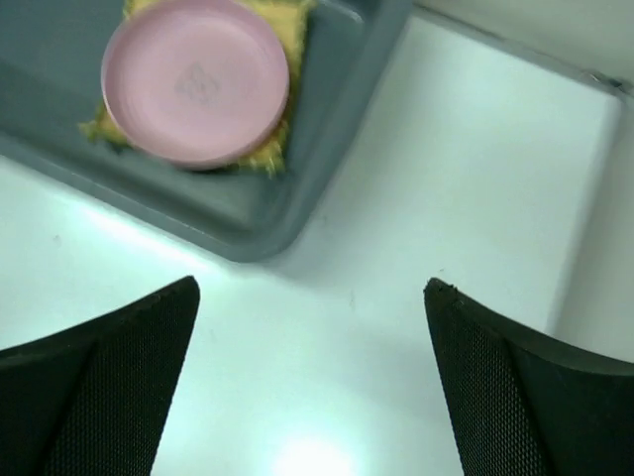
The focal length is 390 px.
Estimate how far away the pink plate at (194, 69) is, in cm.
42.0
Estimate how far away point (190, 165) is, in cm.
41.8
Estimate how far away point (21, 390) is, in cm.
6.3
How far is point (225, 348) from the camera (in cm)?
42.9
